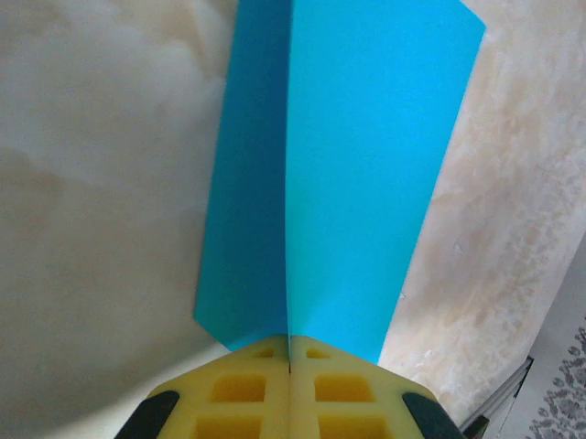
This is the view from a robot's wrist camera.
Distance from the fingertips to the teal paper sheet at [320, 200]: 4.2 cm.
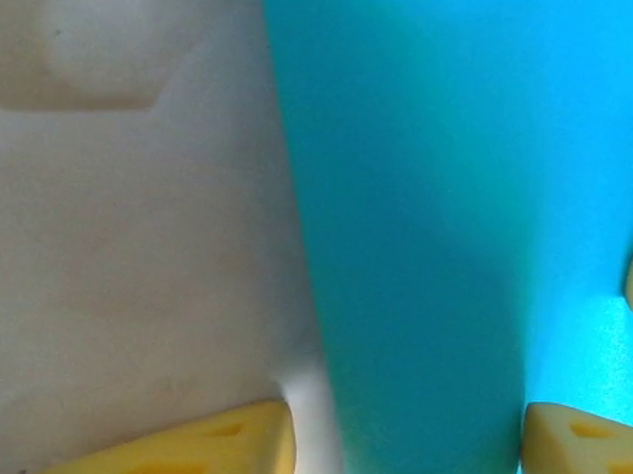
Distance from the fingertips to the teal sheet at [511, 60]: 6.2 cm.
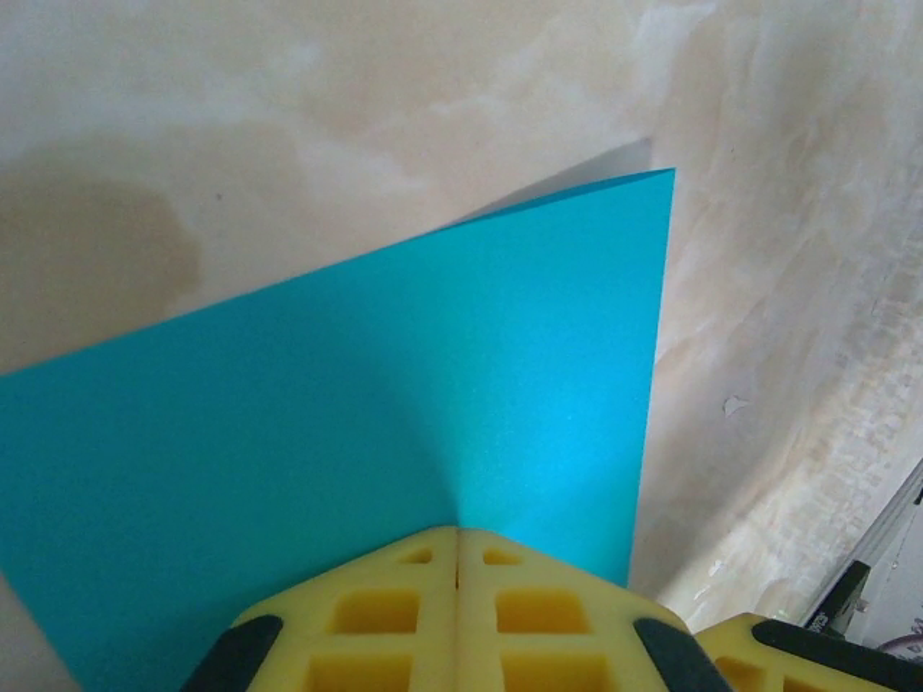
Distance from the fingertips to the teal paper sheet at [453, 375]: 3.4 cm.
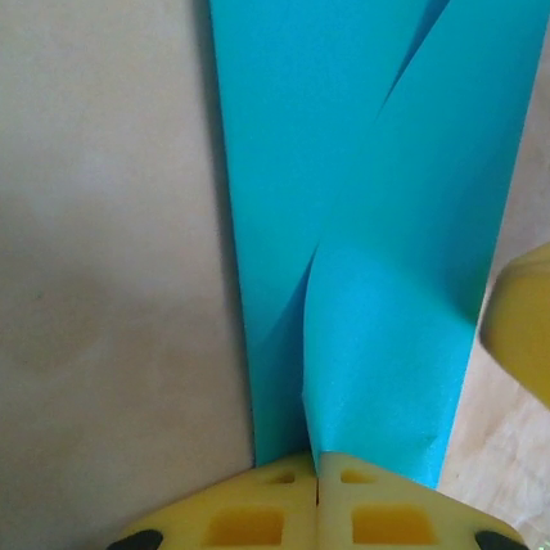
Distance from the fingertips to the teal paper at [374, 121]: 6.3 cm.
